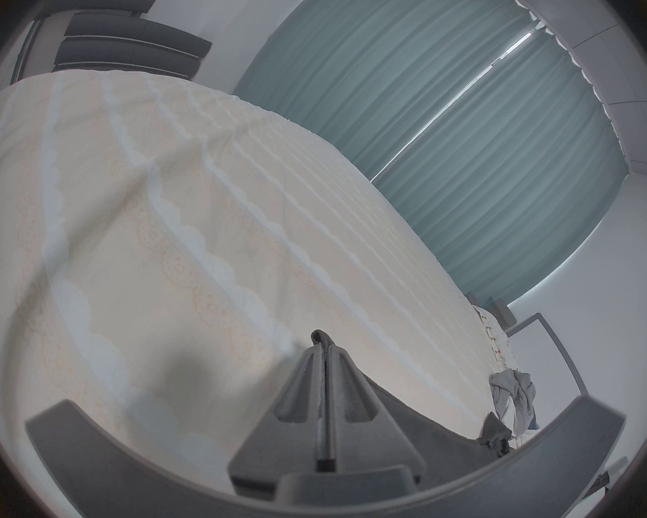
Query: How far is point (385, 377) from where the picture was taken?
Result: Roughly 14.9 cm.
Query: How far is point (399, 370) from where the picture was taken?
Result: Roughly 16.7 cm.
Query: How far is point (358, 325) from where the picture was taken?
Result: Roughly 16.7 cm.
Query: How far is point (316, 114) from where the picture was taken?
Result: Roughly 122.7 cm.
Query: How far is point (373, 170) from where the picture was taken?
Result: Roughly 126.1 cm.
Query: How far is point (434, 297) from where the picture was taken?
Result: Roughly 41.7 cm.
